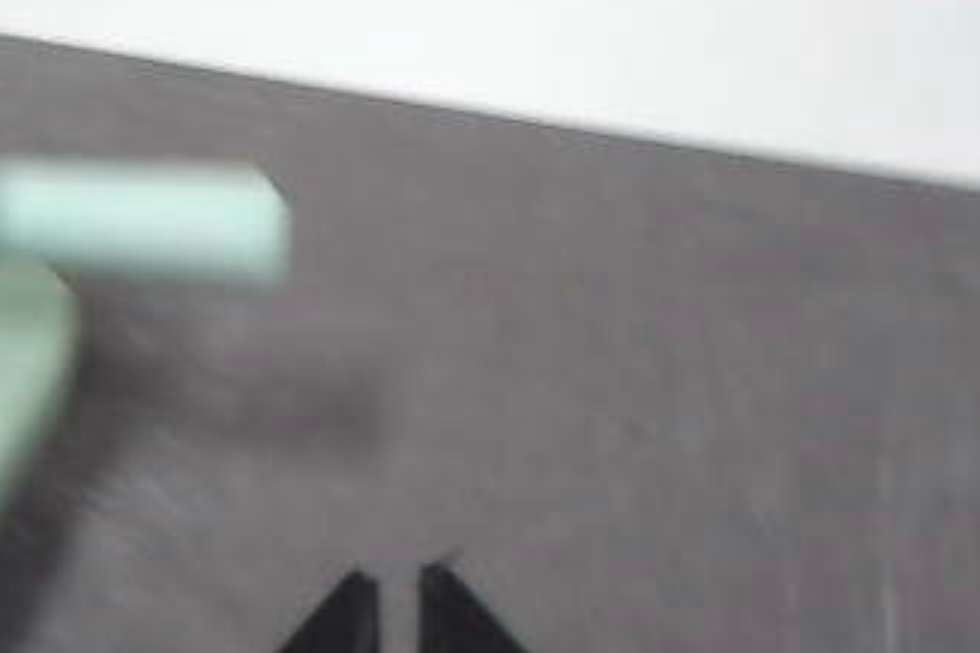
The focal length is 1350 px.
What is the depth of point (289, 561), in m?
0.416
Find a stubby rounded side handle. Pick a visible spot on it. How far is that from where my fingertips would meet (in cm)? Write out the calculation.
Where the fingertips would meet: pixel (403, 615), depth ≈ 12.3 cm
Stubby rounded side handle: pixel (106, 220), depth ≈ 35.7 cm
Forward = object depth − fingertip depth = 35.7 − 12.3 = 23.4 cm
Right of the fingertips ≈ -7.7 cm
Down from the fingertips ≈ -4.8 cm
Straight-line distance = √(forward² + right² + down²) = √(23.4² + (-7.7)² + (-4.8)²) = 25.1 cm
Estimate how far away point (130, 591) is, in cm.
39.6
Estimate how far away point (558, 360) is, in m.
0.535
